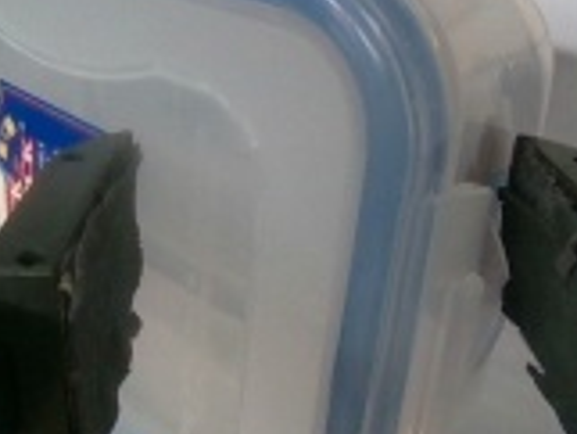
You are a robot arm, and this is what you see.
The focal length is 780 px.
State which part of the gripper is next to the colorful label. The left finger
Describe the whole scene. A close, slightly blurry view shows the rounded corner of a translucent plastic food container with a blue seal running around the edge of its lid. Two dark gripper fingers with rough inner surfaces come in from the left and right. Part of a colorful, mostly blue label is visible at the left edge.
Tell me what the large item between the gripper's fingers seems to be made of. It seems to be made of clear or translucent plastic.
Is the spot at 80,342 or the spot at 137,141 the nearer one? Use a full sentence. When the spot at 80,342 and the spot at 137,141 are compared by distance to the camera, the closer is the spot at 80,342.
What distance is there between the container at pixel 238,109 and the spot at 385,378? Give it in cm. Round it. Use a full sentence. The distance separating the container at pixel 238,109 and the spot at 385,378 is roughly 4cm.
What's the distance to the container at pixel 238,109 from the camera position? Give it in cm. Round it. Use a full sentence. The container at pixel 238,109 lies at roughly 9cm from the camera.
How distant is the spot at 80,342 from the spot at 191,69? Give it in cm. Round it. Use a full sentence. From the spot at 191,69 to the spot at 80,342 it is 4cm.
